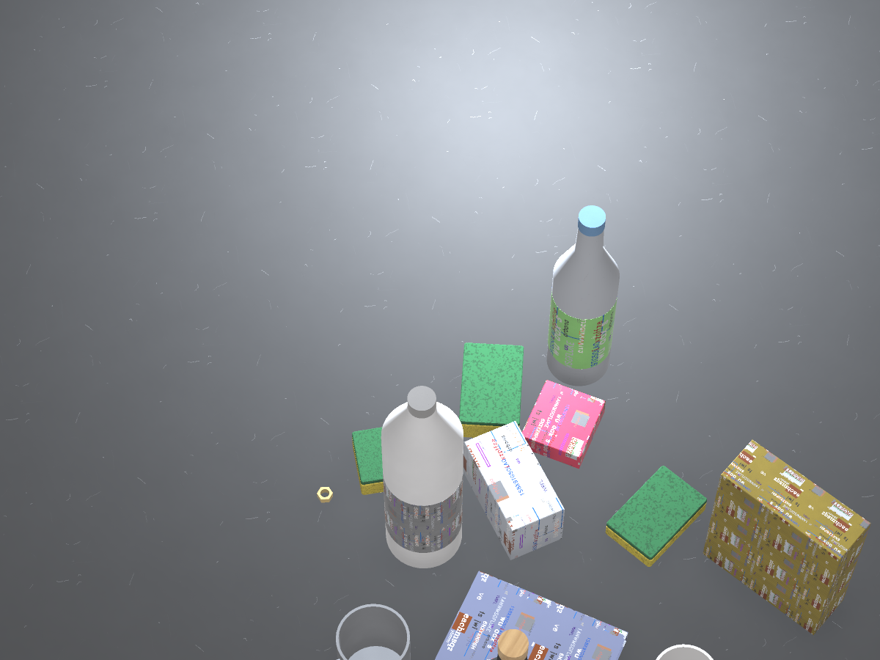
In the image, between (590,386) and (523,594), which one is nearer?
(523,594)

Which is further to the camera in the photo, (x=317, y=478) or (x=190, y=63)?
(x=190, y=63)

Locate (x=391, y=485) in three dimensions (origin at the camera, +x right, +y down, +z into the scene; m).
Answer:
(-0.053, 0.168, 2.361)

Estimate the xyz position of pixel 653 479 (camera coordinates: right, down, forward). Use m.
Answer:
(0.247, 0.174, 2.530)

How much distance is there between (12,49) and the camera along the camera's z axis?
290.3 cm

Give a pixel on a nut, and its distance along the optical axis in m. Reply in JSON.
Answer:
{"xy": [325, 490], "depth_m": 2.547}

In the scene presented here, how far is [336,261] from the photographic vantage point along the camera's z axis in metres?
2.722

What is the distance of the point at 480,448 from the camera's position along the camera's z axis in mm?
2496

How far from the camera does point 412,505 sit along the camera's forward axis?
7.772 ft

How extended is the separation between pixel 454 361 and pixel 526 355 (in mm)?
89

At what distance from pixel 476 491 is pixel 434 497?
18.9cm

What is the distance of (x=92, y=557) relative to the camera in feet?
8.220

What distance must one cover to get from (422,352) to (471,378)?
0.304 ft

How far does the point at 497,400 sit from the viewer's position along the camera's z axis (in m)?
2.572

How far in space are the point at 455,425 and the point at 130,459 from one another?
465 mm

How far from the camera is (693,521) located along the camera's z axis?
252.4 centimetres

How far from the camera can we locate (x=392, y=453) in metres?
2.305

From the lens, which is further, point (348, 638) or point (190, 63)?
point (190, 63)

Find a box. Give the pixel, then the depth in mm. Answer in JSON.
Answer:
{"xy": [563, 423], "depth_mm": 2567}
